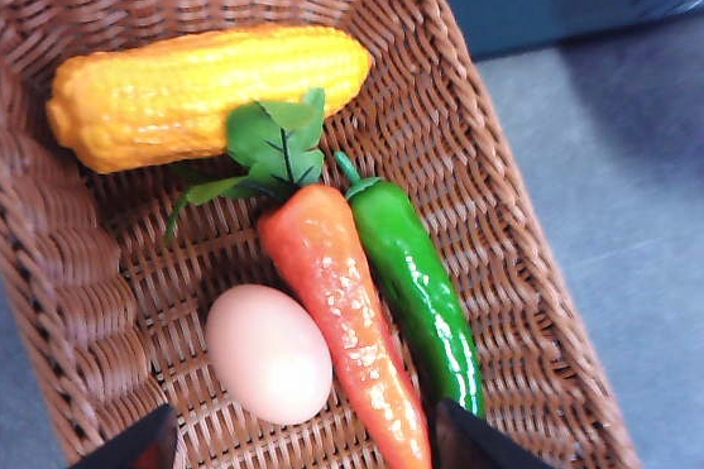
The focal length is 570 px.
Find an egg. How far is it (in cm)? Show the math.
Position in the image: (269, 357)
Opposite edges: (225, 292), (312, 416)
Apparent size = √((312 − 225)² + (416 − 292)²) = 151 px
Physical size ≈ 5.9 cm
Distance from the camera = focal length × physical size / apparent size = 570 × 5.9 / 151 = 22.3 cm
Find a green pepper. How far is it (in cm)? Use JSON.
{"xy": [402, 253], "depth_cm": 24.3}
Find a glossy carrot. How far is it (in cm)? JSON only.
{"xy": [309, 237], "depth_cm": 22.7}
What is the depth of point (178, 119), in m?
0.214
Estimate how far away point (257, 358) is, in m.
0.214
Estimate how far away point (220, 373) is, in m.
0.220
